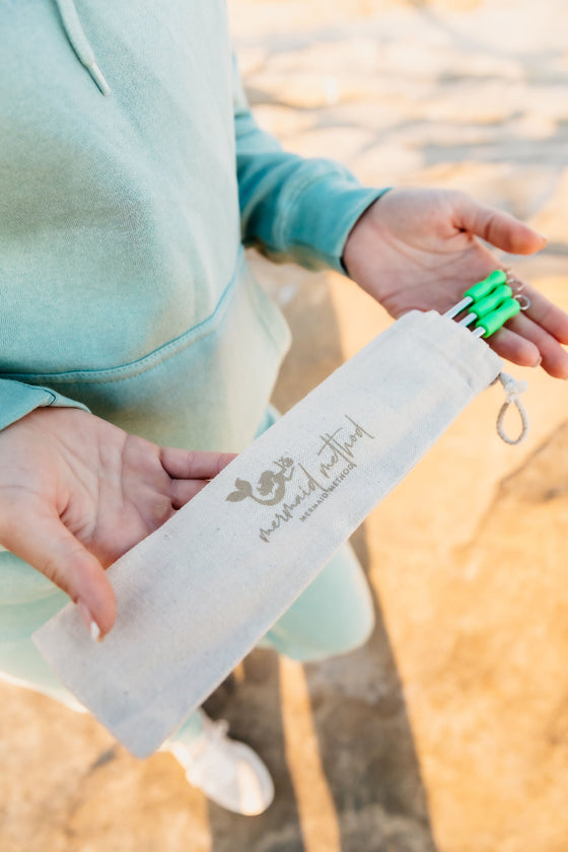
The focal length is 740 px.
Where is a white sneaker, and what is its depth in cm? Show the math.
Location: (225, 770)
Endpoints: (168, 742), (268, 805)
Span in pixels = sqrt((268 - 168)**2 + (805 - 742)**2) = 118 px
Physical span ~ 19.0 cm
Distance from the camera = focal length * physical span / span in pixels = 740 * 19.0 / 118 = 119.2 cm
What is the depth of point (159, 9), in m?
0.674
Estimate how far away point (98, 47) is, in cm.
64.0
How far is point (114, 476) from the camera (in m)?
0.699
